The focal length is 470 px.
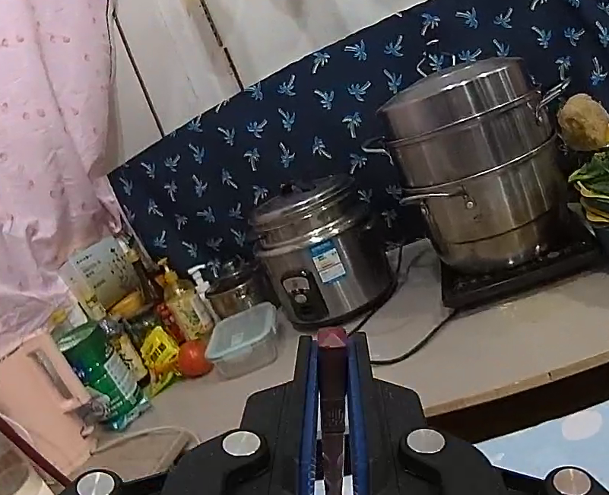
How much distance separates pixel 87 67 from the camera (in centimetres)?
116.6

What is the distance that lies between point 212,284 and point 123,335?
0.919 ft

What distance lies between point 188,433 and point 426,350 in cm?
40.9

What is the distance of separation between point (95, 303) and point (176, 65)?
690mm

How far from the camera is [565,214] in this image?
0.704 m

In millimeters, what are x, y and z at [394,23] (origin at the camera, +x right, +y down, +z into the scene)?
(196, -496, 949)

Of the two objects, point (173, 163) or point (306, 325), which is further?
point (173, 163)

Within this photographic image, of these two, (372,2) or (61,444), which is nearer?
(61,444)

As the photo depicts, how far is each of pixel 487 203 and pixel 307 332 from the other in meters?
0.467

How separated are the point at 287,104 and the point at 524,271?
26.16 inches

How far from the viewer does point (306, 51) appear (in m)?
1.135

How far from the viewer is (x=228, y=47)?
46.47 inches

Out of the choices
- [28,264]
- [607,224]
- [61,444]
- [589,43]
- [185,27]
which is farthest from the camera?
[185,27]

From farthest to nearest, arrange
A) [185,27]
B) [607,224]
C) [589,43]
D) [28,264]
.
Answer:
1. [185,27]
2. [28,264]
3. [589,43]
4. [607,224]

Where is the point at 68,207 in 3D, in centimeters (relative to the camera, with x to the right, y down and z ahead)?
(-62.3, -10.2, 113.0)

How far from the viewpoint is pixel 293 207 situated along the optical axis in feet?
2.869

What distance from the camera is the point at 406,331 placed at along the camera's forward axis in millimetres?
781

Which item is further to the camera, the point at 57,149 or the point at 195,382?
the point at 57,149

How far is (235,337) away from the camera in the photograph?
904mm

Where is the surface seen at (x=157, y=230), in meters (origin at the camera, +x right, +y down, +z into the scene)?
(-0.426, -0.049, 1.315)

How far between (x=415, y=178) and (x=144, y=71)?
926 mm

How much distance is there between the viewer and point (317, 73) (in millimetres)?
1032

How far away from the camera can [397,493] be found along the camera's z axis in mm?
69
